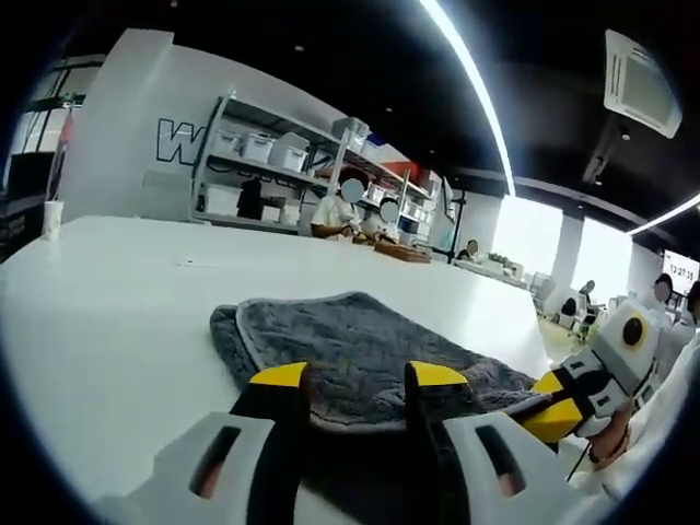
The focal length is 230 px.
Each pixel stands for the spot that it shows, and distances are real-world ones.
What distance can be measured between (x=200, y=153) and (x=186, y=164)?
0.205 meters

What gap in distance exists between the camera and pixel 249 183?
2.270 meters

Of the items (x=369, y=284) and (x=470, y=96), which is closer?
(x=369, y=284)

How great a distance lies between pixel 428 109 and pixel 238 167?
271.0 cm

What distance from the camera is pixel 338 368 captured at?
18.4 cm

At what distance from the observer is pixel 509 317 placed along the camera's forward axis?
20.97 inches

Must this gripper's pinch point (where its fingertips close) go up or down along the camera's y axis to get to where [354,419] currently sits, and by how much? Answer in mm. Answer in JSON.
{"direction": "down", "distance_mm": 53}

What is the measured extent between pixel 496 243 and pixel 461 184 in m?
1.747

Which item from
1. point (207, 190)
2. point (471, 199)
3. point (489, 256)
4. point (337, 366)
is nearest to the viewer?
point (337, 366)

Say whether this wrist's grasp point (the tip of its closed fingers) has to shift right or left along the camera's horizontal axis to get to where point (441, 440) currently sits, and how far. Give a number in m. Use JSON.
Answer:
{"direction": "right", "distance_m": 0.027}

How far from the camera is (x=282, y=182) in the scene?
2.802 m

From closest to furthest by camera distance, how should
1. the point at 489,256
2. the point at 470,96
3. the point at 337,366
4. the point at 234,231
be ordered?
the point at 337,366 → the point at 234,231 → the point at 470,96 → the point at 489,256

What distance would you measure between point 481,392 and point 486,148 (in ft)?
14.631

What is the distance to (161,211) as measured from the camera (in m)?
1.321

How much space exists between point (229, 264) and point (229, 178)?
2.376 meters

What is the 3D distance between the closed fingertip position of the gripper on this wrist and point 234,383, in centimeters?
10.3

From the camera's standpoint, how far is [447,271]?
1259 mm

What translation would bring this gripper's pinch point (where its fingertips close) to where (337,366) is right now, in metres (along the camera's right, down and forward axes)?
(-0.012, 0.040, 0.061)

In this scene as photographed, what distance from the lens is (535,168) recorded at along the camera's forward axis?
3.177 m

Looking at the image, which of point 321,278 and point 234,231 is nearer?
point 321,278

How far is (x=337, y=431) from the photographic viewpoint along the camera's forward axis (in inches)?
4.21

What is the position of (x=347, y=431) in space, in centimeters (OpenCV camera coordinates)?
(-0.4, 9.8, 10.7)

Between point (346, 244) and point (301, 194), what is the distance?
78.22 inches

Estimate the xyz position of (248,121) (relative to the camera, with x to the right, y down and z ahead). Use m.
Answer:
(-1.194, -1.590, 2.075)

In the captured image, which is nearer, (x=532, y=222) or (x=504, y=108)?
(x=504, y=108)

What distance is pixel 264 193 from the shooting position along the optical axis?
104.81 inches

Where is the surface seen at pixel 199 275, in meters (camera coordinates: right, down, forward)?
(-0.263, 0.022, 0.331)
